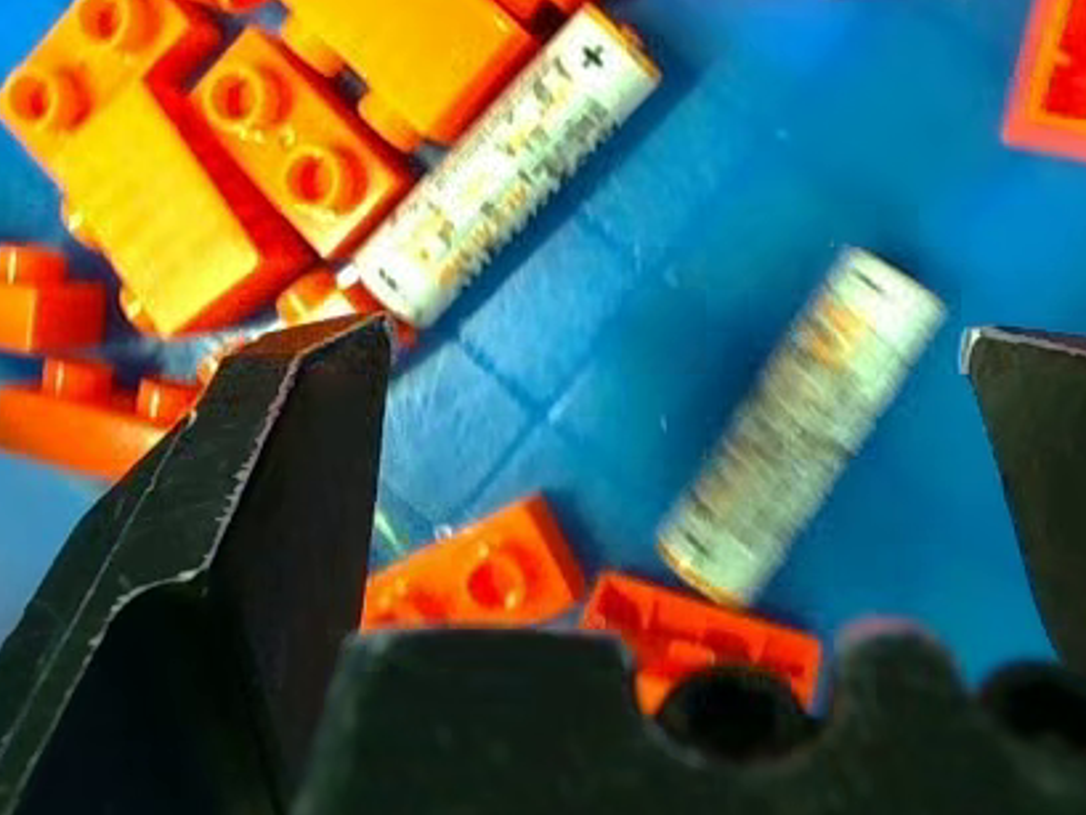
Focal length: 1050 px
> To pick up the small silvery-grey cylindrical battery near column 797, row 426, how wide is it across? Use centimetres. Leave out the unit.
1.5
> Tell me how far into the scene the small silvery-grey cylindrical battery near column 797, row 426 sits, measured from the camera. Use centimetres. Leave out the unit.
13.2
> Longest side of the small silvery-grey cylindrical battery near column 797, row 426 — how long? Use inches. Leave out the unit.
1.9
